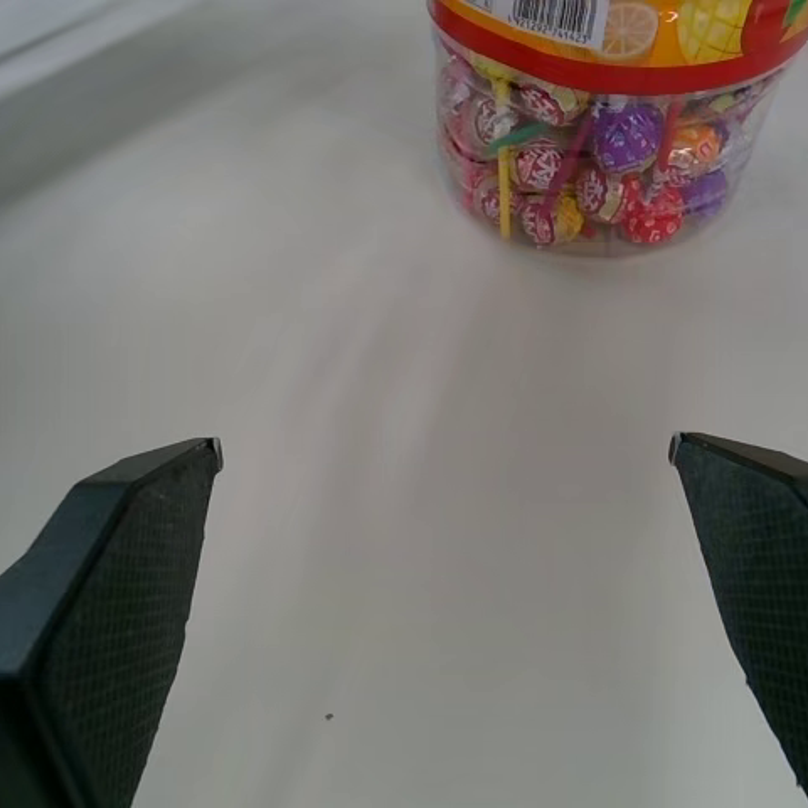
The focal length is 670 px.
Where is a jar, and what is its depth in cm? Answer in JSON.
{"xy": [600, 122], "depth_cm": 22.9}
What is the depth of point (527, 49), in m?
0.215
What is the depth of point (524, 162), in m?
0.255
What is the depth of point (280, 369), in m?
0.251
